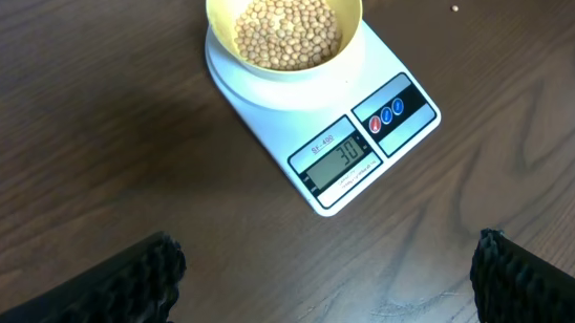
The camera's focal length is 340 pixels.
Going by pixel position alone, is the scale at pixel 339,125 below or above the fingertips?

above

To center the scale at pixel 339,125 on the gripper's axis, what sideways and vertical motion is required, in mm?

right 7mm; down 53mm

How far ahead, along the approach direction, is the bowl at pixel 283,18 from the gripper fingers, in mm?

240mm

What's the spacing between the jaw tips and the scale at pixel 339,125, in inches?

8.3in

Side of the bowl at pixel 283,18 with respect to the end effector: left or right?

left

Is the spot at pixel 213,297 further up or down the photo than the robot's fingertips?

down

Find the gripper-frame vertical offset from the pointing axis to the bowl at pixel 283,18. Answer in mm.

up 33mm

